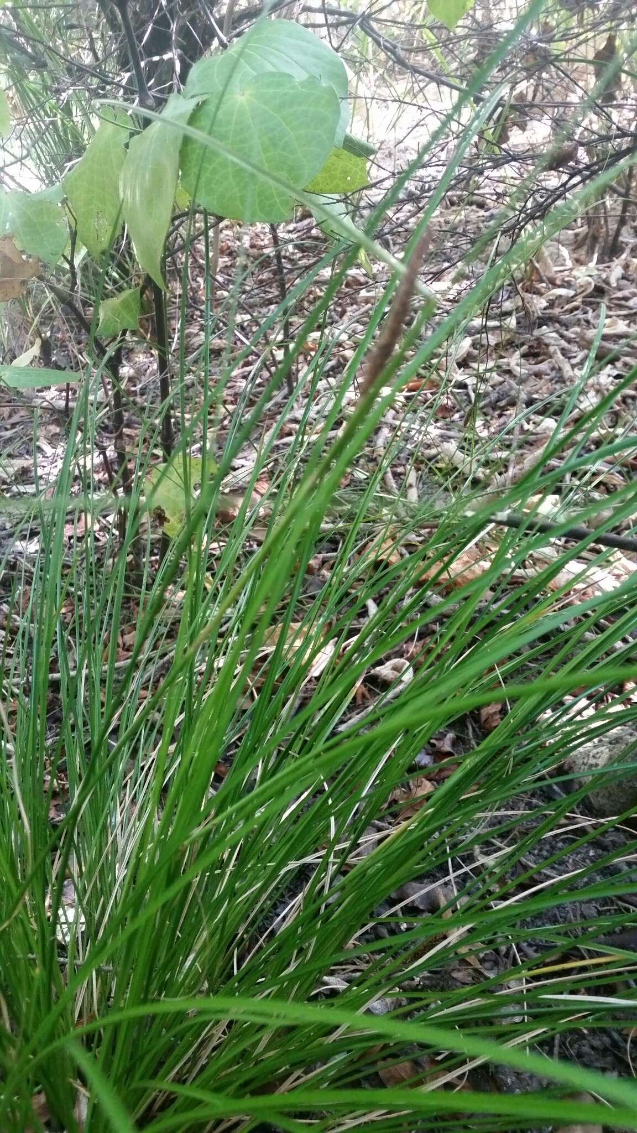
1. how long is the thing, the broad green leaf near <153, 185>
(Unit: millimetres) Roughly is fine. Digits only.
106
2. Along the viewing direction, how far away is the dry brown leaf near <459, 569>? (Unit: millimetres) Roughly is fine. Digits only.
1000
